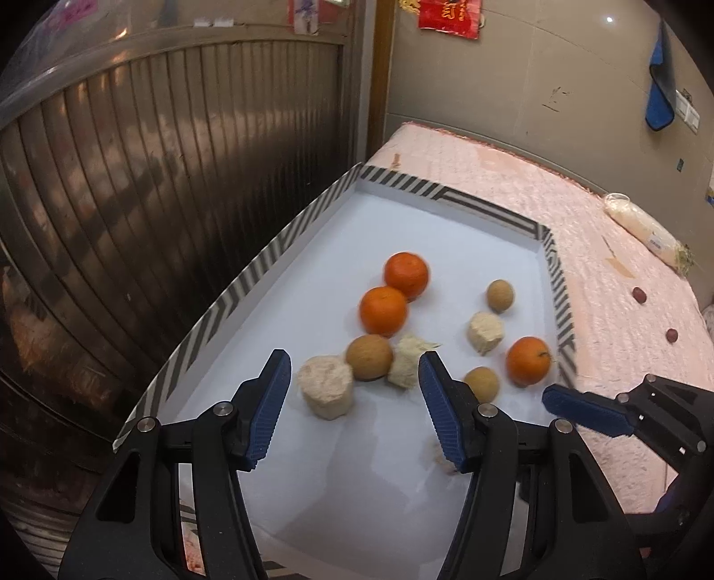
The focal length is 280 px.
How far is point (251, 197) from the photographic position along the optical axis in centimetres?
36.4

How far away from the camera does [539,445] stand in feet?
0.197

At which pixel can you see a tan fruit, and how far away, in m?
(369, 362), 0.145 m

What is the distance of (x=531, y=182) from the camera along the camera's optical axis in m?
0.408

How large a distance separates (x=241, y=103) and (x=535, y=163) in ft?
2.060

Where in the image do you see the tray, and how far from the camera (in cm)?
[250, 277], 17.2 cm

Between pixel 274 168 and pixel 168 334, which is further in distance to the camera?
pixel 274 168

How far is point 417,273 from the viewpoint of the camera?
0.610 feet

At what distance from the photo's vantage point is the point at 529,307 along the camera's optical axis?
0.672 ft

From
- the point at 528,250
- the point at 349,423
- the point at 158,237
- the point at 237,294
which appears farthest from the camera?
the point at 528,250

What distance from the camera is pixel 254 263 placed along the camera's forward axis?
0.171 m

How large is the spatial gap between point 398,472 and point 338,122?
0.637 m

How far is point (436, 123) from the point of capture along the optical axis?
0.657 metres

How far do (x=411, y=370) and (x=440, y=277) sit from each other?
10.7 cm

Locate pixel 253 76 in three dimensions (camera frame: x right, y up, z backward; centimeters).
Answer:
(-12.8, 27.6, -25.6)

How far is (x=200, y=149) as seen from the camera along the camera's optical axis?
23.9cm

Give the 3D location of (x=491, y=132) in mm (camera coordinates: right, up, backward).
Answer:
(393, 450, -610)

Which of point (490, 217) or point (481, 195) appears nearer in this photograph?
point (490, 217)

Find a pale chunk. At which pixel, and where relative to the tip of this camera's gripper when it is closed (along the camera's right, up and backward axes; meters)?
(326,386), offset (-0.013, -0.011, 0.002)

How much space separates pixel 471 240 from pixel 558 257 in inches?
3.64

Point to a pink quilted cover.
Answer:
[603,268]
